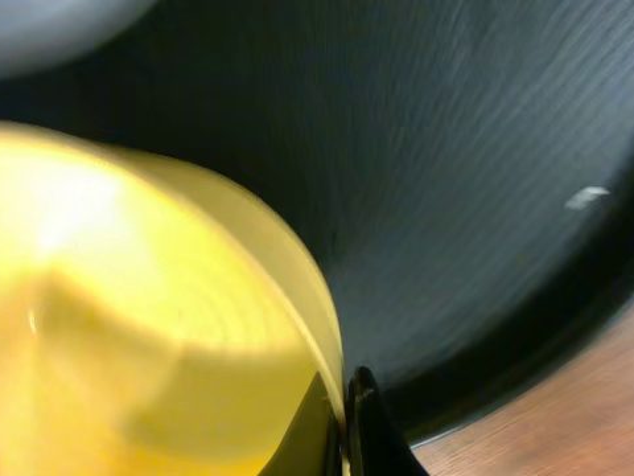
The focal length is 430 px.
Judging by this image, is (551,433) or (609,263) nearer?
(609,263)

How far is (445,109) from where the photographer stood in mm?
130

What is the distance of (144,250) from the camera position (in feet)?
0.461

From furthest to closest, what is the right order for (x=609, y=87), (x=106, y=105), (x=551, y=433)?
1. (x=551, y=433)
2. (x=106, y=105)
3. (x=609, y=87)

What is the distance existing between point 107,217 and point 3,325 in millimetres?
48

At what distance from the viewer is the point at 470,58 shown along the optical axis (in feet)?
0.408

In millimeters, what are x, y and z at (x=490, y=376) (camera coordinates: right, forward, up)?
(65, 154, -51)

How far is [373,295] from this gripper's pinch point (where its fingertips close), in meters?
0.064

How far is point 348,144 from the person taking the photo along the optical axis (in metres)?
0.138

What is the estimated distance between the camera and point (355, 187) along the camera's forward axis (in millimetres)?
143

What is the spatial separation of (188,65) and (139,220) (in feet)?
0.165

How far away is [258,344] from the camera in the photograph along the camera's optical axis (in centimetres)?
14.1

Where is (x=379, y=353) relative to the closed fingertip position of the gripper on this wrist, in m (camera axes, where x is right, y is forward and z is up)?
(0.018, 0.069, -0.011)

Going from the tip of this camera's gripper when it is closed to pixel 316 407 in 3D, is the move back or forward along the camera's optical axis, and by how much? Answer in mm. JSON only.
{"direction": "back", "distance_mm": 21}

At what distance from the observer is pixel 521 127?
5.09 inches

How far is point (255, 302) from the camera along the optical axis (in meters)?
0.139

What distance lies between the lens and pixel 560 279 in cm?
14.2

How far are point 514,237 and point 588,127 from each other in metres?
0.041

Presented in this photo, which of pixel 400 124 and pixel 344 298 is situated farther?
pixel 344 298

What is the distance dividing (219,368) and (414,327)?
0.231ft

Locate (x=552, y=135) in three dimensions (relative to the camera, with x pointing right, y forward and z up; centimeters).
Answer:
(7.4, 12.9, 3.2)

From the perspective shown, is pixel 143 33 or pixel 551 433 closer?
pixel 143 33

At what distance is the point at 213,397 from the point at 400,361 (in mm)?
70

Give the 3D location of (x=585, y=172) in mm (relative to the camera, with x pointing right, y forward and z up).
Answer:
(87, 131, 21)

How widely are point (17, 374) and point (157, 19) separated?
4.69 inches

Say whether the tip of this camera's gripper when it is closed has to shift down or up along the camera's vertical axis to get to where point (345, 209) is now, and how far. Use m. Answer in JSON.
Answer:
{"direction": "up", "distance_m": 0.044}

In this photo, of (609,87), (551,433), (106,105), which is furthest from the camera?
(551,433)
